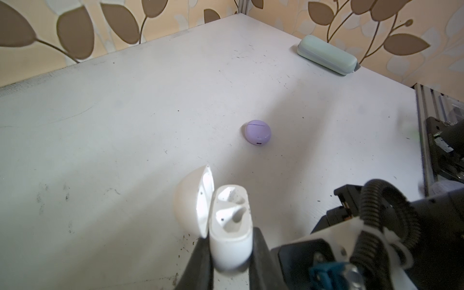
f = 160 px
[request] With x growing to the right, is centre_x minus the mint-green case located at 326,54's x greater than zero?
(A) no (B) yes
[reply] A
[request] In an unaltered print of this photo, which half, left or right, should you tell a friend to check for the mint-green case located at 326,54?
(A) right (B) left
[reply] A
